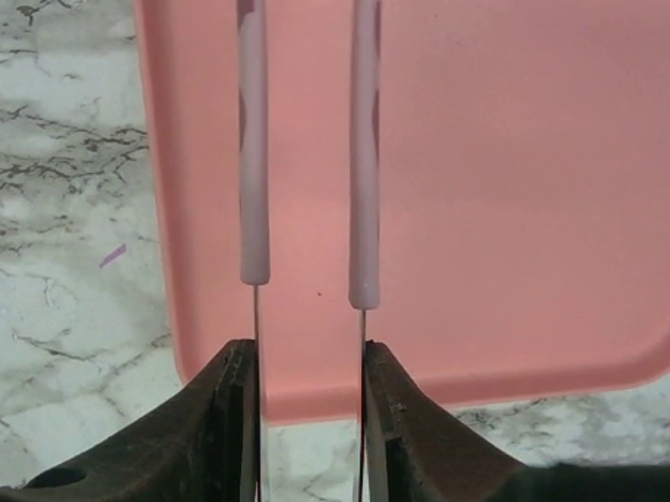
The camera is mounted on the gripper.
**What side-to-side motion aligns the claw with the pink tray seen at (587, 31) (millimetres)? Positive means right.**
94

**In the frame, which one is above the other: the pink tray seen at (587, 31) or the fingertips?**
the pink tray seen at (587, 31)

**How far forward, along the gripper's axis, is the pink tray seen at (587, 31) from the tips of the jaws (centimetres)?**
12

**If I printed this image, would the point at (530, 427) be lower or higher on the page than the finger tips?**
lower

